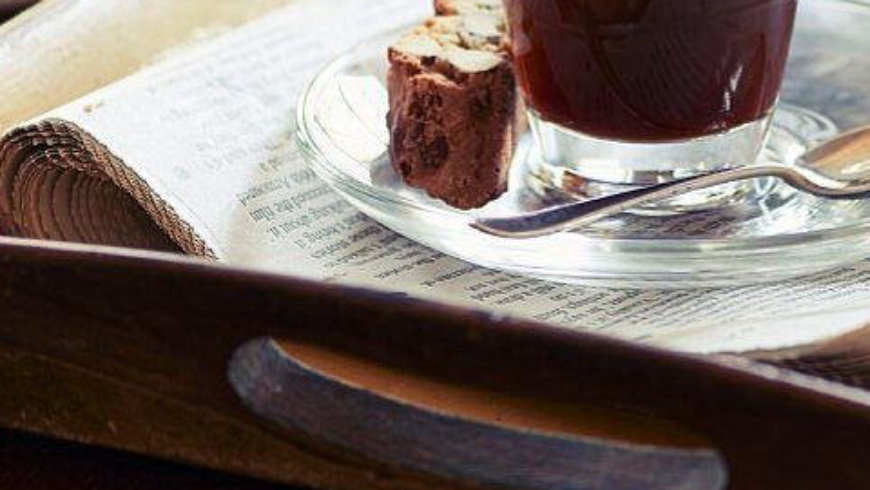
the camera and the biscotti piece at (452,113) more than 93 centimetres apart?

No.

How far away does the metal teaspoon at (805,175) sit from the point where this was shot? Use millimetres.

Roughly 690 millimetres.

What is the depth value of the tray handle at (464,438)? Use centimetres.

Roughly 62.9 centimetres.

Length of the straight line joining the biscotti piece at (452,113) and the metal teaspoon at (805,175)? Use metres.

Roughly 0.064 metres.

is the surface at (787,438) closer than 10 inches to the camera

No.

